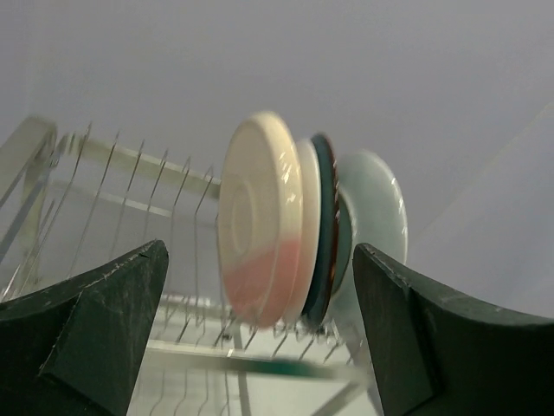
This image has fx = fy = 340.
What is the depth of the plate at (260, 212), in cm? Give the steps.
Actual size ≈ 18.5 cm
Opposite edges: (260, 113), (260, 326)
Size in the image = 326 − 113 = 213 px
Depth = focal length × actual size ÷ size in the image = 340 × 18.5 ÷ 213 = 29.5 cm
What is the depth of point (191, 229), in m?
0.622
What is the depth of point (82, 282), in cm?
9.6
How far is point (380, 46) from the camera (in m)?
0.502
